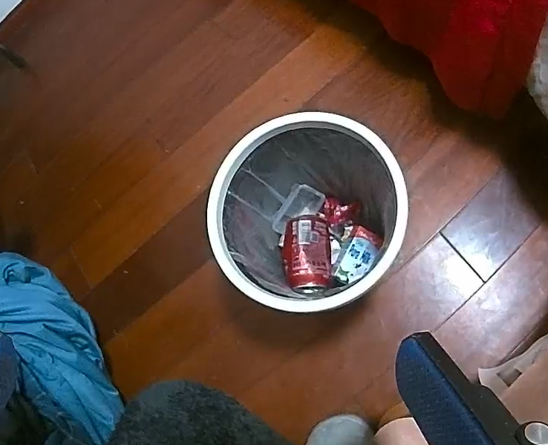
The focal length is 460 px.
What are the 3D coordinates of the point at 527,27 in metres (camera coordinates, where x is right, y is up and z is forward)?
(0.338, 0.242, 0.492)

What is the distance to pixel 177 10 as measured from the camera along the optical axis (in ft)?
3.547

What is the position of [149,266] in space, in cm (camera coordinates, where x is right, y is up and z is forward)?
(-24.6, -8.9, 89.1)

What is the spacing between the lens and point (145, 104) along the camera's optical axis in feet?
3.331

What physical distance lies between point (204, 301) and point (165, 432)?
0.495 m

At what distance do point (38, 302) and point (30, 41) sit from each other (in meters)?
0.964

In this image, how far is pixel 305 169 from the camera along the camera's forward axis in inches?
26.85

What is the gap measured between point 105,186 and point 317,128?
0.586 metres

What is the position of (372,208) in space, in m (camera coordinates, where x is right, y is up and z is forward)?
(0.154, 0.021, 0.708)

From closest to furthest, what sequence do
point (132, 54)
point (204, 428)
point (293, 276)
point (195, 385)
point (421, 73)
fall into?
point (204, 428) → point (195, 385) → point (293, 276) → point (421, 73) → point (132, 54)

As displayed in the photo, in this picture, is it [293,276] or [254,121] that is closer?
[293,276]

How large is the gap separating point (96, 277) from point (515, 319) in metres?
0.815

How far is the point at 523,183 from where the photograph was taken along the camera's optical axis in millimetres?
739

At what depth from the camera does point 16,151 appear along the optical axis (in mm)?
1102

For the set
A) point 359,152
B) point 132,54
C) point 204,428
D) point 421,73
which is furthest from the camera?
point 132,54

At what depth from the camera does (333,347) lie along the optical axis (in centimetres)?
75.7

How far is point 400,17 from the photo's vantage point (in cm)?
72.3

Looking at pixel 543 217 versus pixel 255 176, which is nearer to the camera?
pixel 255 176

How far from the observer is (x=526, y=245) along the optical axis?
0.712 meters

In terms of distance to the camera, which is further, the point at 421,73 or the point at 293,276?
the point at 421,73

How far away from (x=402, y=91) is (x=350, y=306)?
421 millimetres

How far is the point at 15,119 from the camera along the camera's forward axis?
1.145m

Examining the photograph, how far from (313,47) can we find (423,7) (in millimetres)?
326
